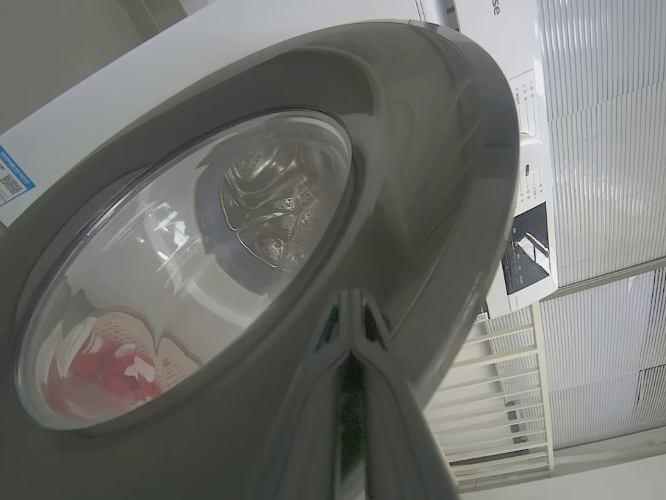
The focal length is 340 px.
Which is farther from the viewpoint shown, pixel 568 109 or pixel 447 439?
pixel 447 439

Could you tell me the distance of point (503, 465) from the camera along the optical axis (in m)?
2.074

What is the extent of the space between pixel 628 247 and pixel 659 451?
1596mm

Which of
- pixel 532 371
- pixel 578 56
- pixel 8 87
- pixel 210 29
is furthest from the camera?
pixel 532 371

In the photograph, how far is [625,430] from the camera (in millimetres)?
2095

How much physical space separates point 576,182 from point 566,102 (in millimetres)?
345

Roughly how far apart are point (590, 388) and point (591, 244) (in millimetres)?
1036

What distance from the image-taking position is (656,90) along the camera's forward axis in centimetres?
117.5

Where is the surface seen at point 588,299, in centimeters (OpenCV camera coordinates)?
(131.3, 25.3, 163.7)

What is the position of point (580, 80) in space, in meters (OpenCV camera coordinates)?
(0.914, -0.627, 1.201)

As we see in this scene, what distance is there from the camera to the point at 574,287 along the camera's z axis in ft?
5.276

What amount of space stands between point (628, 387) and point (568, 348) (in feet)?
1.964

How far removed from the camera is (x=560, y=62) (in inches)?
46.59

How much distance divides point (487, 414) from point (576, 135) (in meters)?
1.612

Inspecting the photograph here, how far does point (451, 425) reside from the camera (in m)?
2.030

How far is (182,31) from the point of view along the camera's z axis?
14.53 inches

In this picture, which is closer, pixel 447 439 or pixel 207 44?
pixel 207 44

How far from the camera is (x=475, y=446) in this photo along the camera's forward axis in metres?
2.105

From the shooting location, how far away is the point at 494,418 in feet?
6.492

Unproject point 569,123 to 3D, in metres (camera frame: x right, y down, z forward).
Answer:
(0.927, -0.496, 1.281)

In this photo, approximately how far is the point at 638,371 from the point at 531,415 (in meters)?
0.682

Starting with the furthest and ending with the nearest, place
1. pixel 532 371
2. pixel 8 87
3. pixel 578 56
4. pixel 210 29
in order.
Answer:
pixel 532 371
pixel 578 56
pixel 8 87
pixel 210 29

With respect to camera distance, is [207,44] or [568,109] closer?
[207,44]
